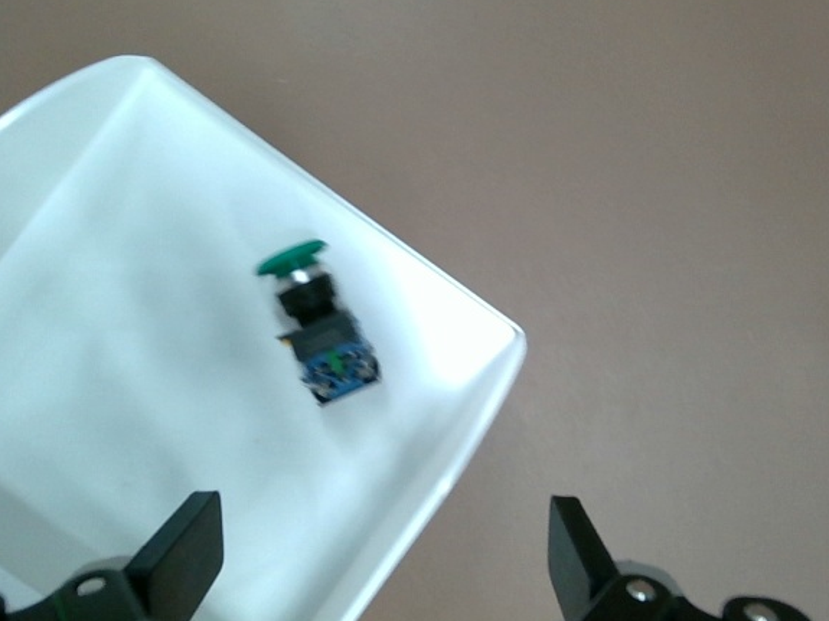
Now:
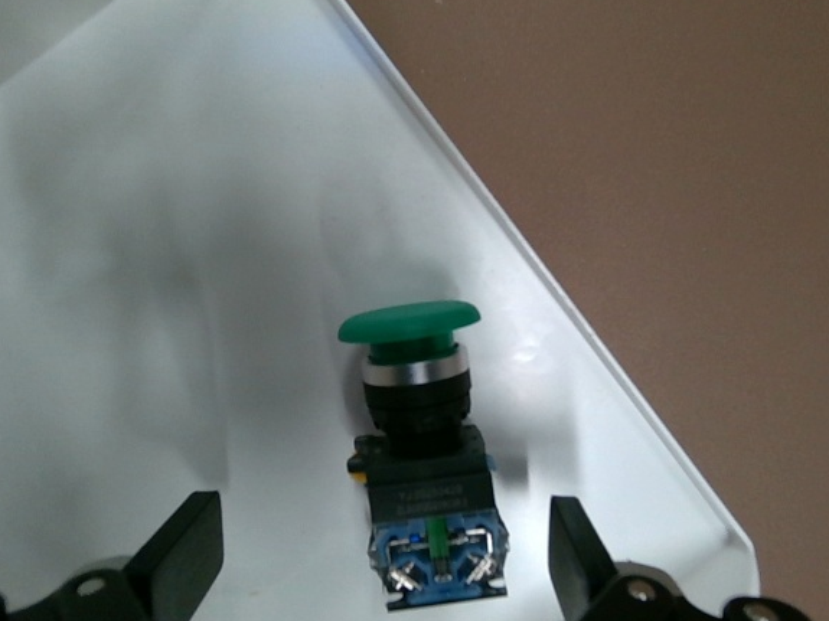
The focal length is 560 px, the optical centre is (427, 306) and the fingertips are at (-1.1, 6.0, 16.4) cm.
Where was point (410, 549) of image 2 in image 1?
[322, 371]
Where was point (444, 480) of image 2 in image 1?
[329, 330]
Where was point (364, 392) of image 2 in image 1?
[278, 300]
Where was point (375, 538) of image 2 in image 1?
[302, 370]
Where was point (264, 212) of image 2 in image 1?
[202, 228]
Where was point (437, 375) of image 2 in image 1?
[310, 278]
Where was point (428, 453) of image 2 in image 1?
[317, 318]
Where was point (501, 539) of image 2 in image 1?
[369, 352]
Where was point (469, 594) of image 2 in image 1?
[358, 385]
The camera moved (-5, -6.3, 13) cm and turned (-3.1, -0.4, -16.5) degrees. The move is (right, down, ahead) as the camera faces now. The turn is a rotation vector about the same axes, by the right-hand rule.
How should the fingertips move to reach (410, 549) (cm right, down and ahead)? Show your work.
In image 1: (322, 371)
Lens distortion: small
With the camera's turn undone = (322, 371) rotated by (3.1, 0.4, 16.5) degrees = (317, 309)
Disparity in y = 309 − 549 = -240 px
Pixels from centre = 309 − 306 = 3 px
Depth = (focal length × move down − pixels from centre × move ahead) ÷ disparity = (560 × (-6.3) − 3 × 13) ÷ (-240) = (-3528 − 39) ÷ (-240) = -3567 ÷ (-240) = 14.9 cm
Right of the camera = (x − centre x) × depth ÷ focal length = (410 − 427) × 14.9 ÷ 560 = -0.5 cm
Down from the camera = (y − centre y) × depth ÷ focal length = (549 − 306) × 14.9 ÷ 560 = 6.5 cm
From the fingertips = (right, down, depth) − fingertips = (-0.5, 6.5, 14.9) − (-1.1, 6.0, 16.4) = (0.6, 0.5, -1.5) cm
Between the fingers? yes
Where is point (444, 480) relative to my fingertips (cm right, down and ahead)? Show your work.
In image 1: (329, 330)
Lens distortion: small
With the camera's turn undone = (329, 330) rotated by (3.1, 0.4, 16.5) degrees = (334, 272)
Disparity in y = 272 − 480 = -208 px
Pixels from centre = 272 − 306 = -34 px
Depth = (focal length × move down − pixels from centre × move ahead) ÷ disparity = (560 × (-6.3) − (-34) × 13) ÷ (-208) = (-3528 − (-442)) ÷ (-208) = -3086 ÷ (-208) = 14.8 cm
Right of the camera = (x − centre x) × depth ÷ focal length = (444 − 427) × 14.8 ÷ 560 = 0.4 cm
Down from the camera = (y − centre y) × depth ÷ focal length = (480 − 306) × 14.8 ÷ 560 = 4.6 cm
From the fingertips = (right, down, depth) − fingertips = (0.4, 4.6, 14.8) − (-1.1, 6.0, 16.4) = (1.5, -1.4, -1.6) cm
Between the fingers? maybe
